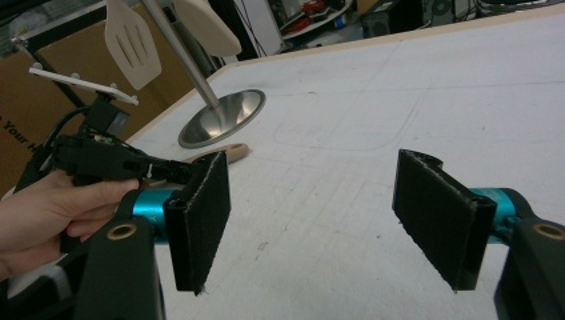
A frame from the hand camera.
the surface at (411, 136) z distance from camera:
0.240m
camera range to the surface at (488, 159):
0.192m
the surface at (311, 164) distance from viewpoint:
0.265m
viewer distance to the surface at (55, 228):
0.247m
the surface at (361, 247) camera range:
0.180m
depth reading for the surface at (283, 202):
0.241m
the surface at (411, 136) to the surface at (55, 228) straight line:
0.312m
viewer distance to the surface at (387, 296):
0.153m
